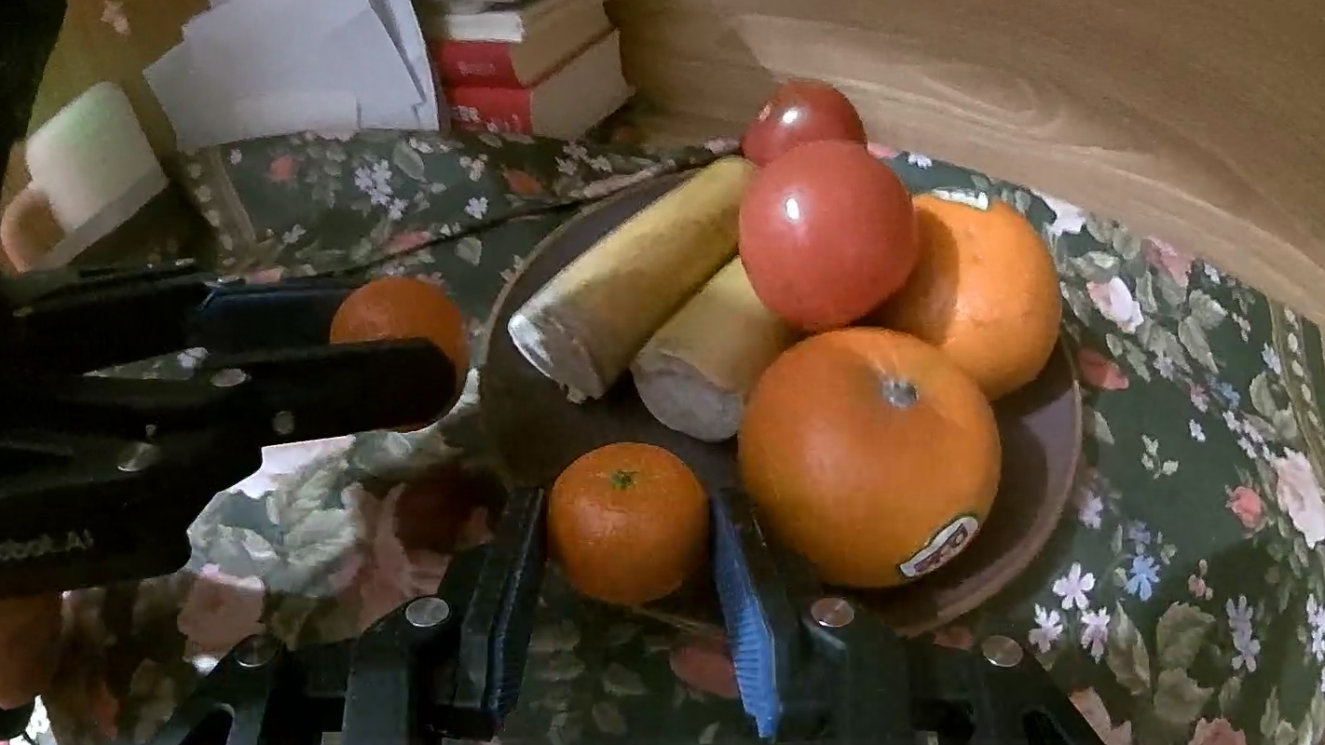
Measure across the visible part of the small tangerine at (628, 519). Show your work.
Real span ≈ 3.3 cm
Opposite edges: (628, 442), (628, 605)
Apparent span = 605 − 442 = 163 px
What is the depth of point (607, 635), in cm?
13.3
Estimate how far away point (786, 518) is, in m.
0.114
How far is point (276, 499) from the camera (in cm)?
16.4
